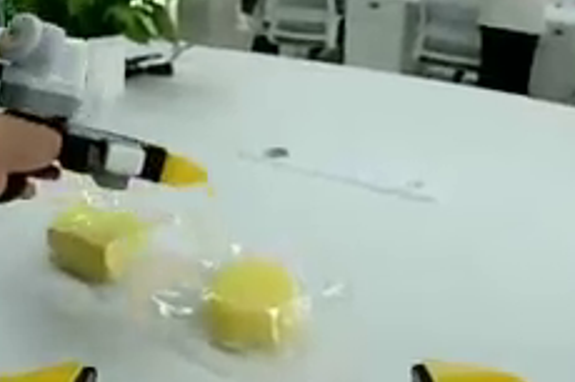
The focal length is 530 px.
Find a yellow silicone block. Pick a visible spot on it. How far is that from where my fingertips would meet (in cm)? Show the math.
Where the fingertips would meet: at (296, 354), depth ≈ 12.8 cm
Yellow silicone block: at (256, 298), depth ≈ 40.6 cm
Forward = object depth - fingertip depth = 40.6 - 12.8 = 27.8 cm
Right of the fingertips ≈ -0.8 cm
Down from the fingertips ≈ 7.1 cm
Total distance = sqrt(forward^2 + right^2 + down^2) = sqrt(27.8^2 + (-0.8)^2 + 7.1^2) = 28.7 cm
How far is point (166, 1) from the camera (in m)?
1.004
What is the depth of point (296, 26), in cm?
376.0
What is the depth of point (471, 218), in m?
0.585
